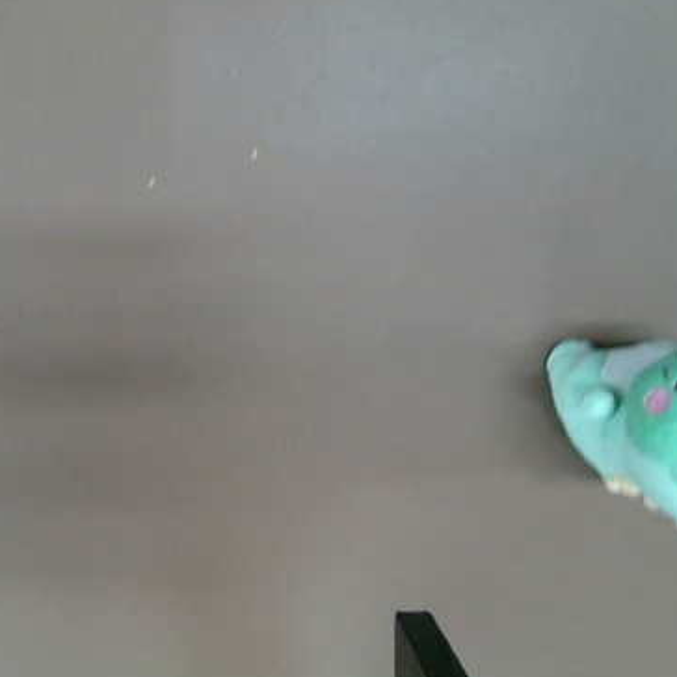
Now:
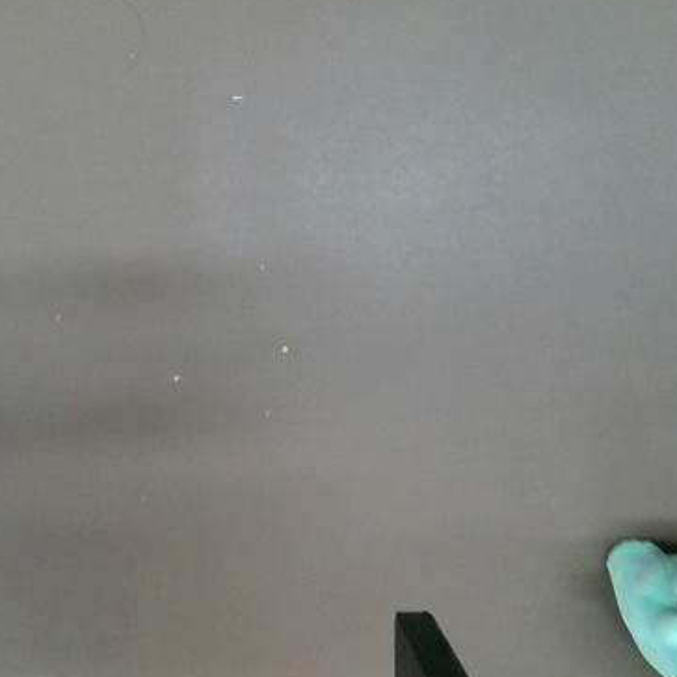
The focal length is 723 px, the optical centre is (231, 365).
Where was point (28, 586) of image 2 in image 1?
[14, 386]
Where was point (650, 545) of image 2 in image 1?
[584, 343]
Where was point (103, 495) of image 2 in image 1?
[83, 298]
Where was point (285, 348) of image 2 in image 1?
[255, 154]
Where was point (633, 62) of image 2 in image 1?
out of view
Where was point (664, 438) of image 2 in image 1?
[605, 245]
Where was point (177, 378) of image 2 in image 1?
[153, 183]
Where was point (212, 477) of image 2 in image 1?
[186, 280]
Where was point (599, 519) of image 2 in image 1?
[542, 323]
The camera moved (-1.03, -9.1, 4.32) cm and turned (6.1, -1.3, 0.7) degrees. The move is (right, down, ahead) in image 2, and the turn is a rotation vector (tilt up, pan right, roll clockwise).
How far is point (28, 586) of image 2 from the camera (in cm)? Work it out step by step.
In image 1: (14, 386)
Lens distortion: small
With the camera's turn undone = (14, 386) rotated by (-6.1, 1.3, -0.7) degrees = (31, 466)
Parallax in y = 466 - 586 = -120 px
Pixels from centre = 466 - 365 = 101 px
Depth = (focal length · move down - pixels from centre · move ahead) / parallax = (723 · (-9.1) - 101 · 4.32) / (-120) = (-6579.3 - 436.32) / (-120) = -7015.62 / (-120) = 58.5 cm
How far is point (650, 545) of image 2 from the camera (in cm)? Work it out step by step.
In image 1: (584, 343)
Lens distortion: small
With the camera's turn undone = (584, 343) rotated by (-6.1, 1.3, -0.7) degrees = (606, 416)
Parallax in y = 416 - 545 = -129 px
Pixels from centre = 416 - 365 = 51 px
Depth = (focal length · move down - pixels from centre · move ahead) / parallax = (723 · (-9.1) - 51 · 4.32) / (-129) = (-6579.3 - 220.32) / (-129) = -6799.62 / (-129) = 52.7 cm
